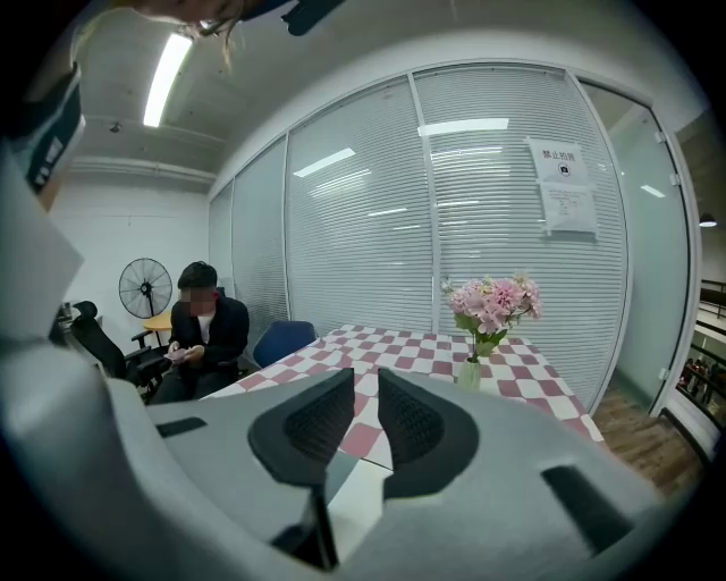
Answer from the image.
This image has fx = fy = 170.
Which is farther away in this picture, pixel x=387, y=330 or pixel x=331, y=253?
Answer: pixel x=331, y=253
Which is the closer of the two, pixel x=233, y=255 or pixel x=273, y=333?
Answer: pixel x=273, y=333
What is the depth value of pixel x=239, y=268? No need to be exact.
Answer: 171 cm
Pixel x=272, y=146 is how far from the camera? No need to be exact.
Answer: 128 cm
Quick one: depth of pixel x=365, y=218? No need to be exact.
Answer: 93 cm
